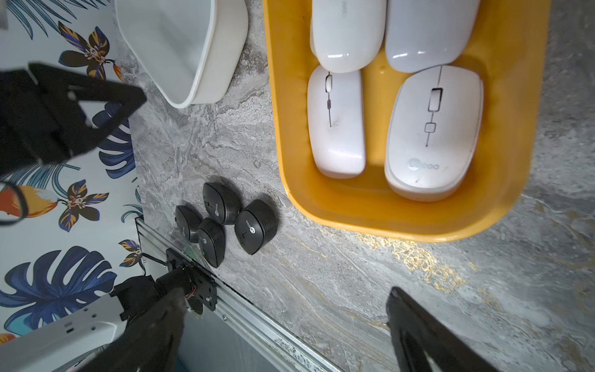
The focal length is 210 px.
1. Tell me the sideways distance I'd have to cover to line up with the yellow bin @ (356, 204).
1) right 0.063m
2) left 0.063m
1
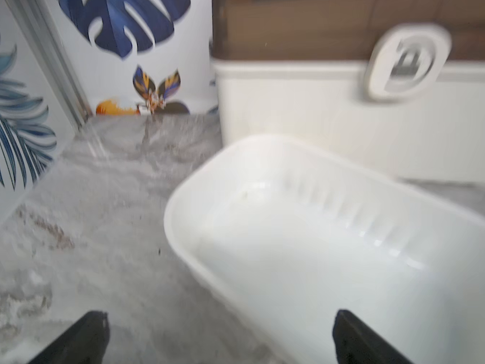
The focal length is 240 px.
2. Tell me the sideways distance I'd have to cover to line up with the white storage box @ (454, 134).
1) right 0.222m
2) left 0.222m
1
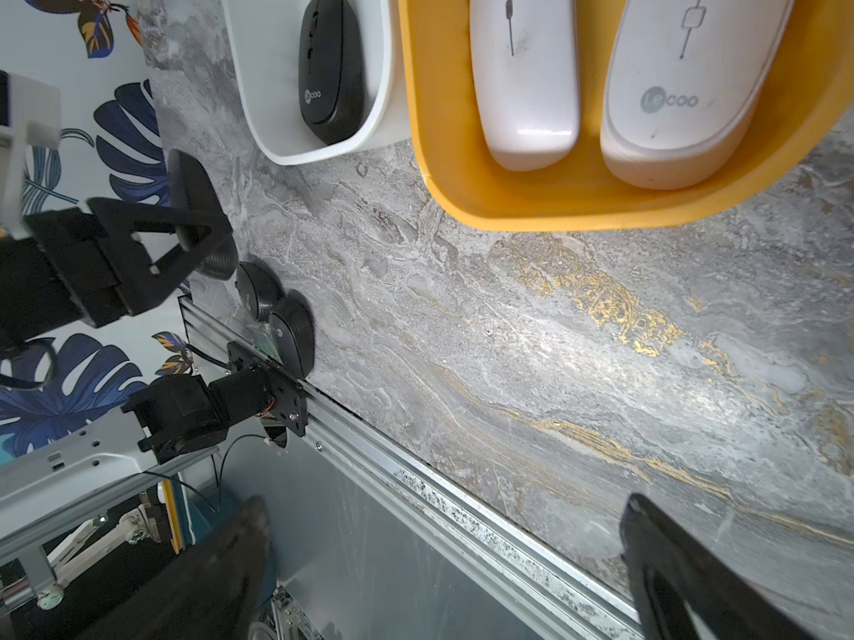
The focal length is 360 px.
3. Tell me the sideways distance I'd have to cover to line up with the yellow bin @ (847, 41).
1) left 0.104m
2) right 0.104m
2
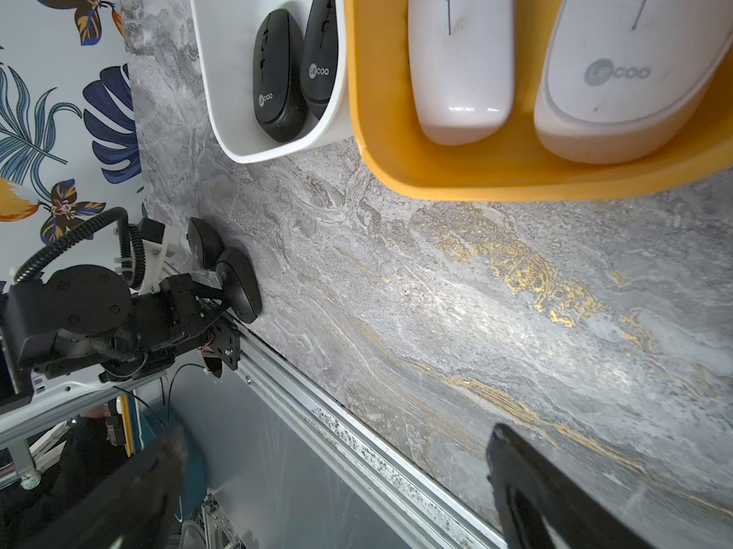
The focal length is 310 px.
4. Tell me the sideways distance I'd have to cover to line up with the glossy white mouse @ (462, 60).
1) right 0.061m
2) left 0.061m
1
